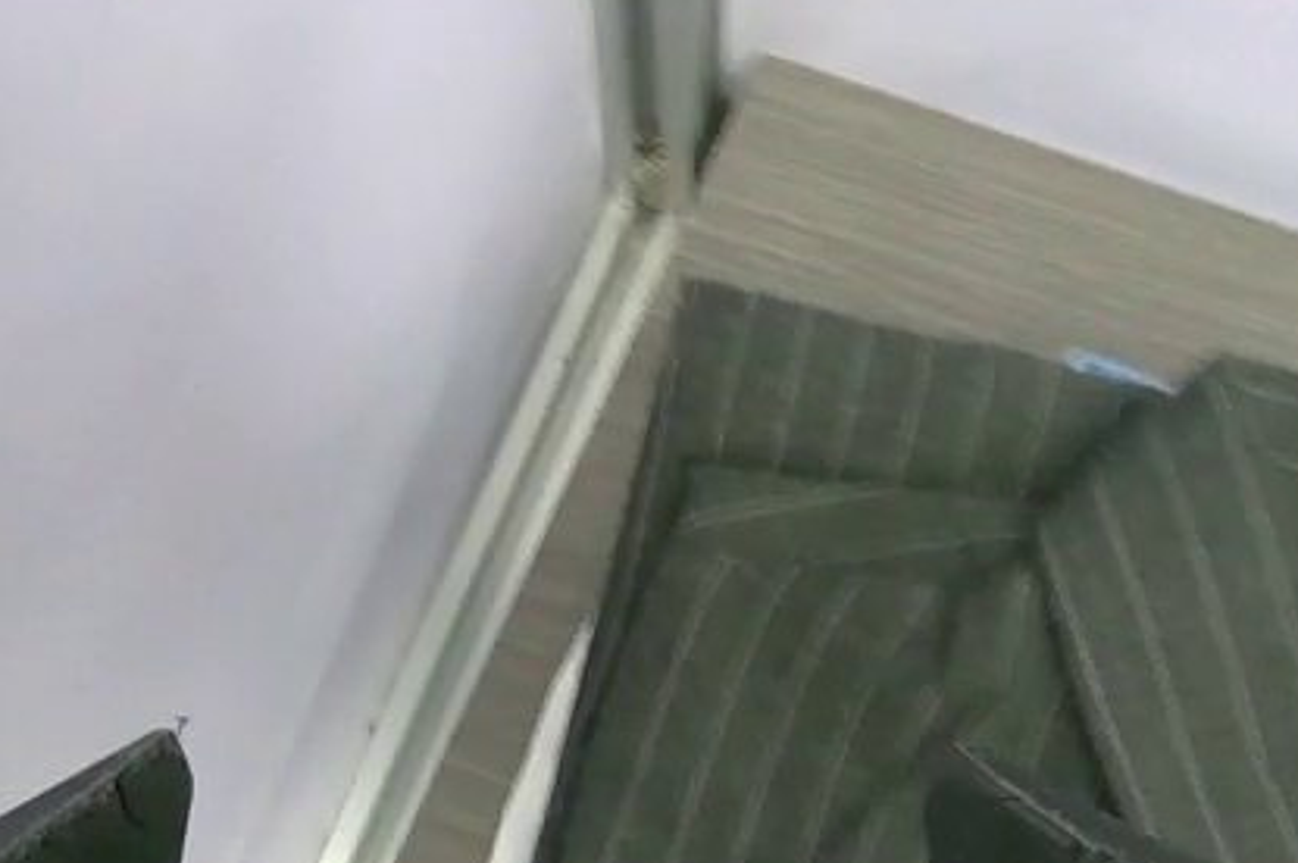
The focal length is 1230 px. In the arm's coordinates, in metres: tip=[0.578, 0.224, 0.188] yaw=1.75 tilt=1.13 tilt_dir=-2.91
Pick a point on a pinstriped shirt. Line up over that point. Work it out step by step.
Pinstriped shirt: pixel (846, 798)
Going straight down, the gripper lands at: (625, 833)
Error right in the image ≈ 0.046 m
Error up in the image ≈ 0.007 m
Image right, in the arm's axes = (cos(yaw), sin(yaw)) = (cos(1.75), sin(1.75)) = (-0.178, 0.984)
Image up, in the arm's axes = (-sin(yaw), cos(yaw)) = (-0.984, -0.178)
Move = error right × image right + error up × image up = 0.046 × (-0.178, 0.984) + 0.007 × (-0.984, -0.178) = (-0.015, 0.044) m
Goal = tip + move = (0.578, 0.224) + (-0.015, 0.044) = (0.563, 0.268) m
Distance to move = √((-0.015)² + 0.044²) = 0.046 m
Lined up before moving (within 0.02 m)? 0.046 ≥ 0.02, so no
